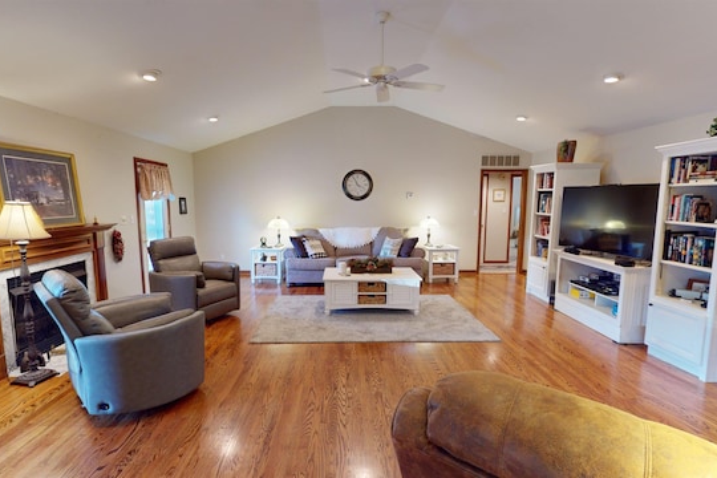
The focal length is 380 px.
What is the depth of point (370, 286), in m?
4.500
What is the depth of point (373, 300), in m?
4.504
